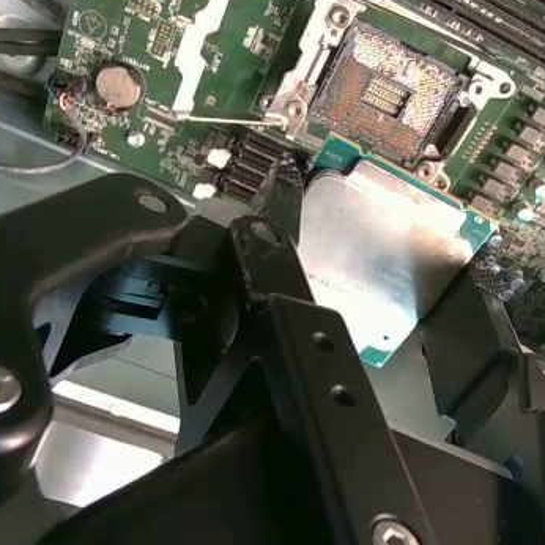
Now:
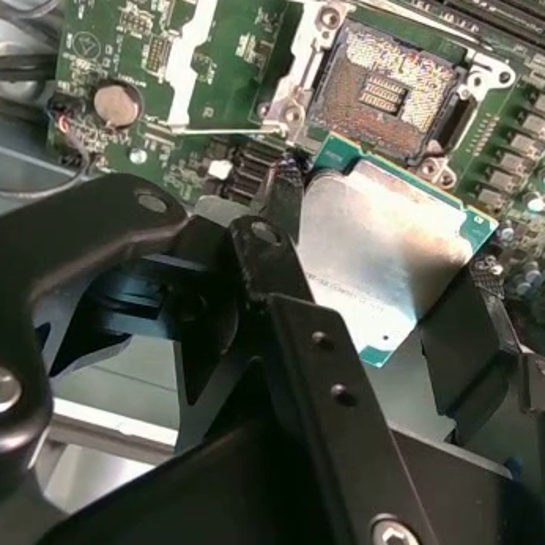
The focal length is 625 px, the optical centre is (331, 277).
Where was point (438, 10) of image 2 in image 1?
[446, 17]
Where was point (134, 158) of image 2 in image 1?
[132, 141]
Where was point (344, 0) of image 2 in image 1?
[354, 0]
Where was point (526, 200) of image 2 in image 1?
[516, 210]
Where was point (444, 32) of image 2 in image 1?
[451, 39]
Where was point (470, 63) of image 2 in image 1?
[472, 72]
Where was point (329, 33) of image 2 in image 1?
[338, 32]
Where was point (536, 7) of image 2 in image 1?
[540, 21]
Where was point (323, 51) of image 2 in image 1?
[330, 48]
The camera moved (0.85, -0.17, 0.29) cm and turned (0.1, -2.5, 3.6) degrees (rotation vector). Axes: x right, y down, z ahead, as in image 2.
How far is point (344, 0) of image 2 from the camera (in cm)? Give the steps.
Same point in image 1: (354, 0)
Lens distortion: small
With the camera's turn undone = (354, 0) rotated by (-0.1, 2.5, -3.6) degrees = (364, -1)
Parallax in x = 364 - 344 = 20 px
Pixels from centre = 364 - 331 = 33 px
Depth = (focal length · move right - pixels from centre · move ahead) / parallax = (625 · 0.85 - 33 · 0.29) / 20 = (531.25 - 9.57) / 20 = 521.68 / 20 = 26.1 cm
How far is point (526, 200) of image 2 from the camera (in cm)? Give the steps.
Same point in image 1: (516, 210)
Lens distortion: small
With the camera's turn undone = (516, 210) rotated by (-0.1, 2.5, -3.6) degrees = (541, 198)
Parallax in x = 541 - 526 = 15 px
Pixels from centre = 541 - 331 = 210 px
Depth = (focal length · move right - pixels from centre · move ahead) / parallax = (625 · 0.85 - 210 · 0.29) / 15 = (531.25 - 60.9) / 15 = 470.35 / 15 = 31.4 cm
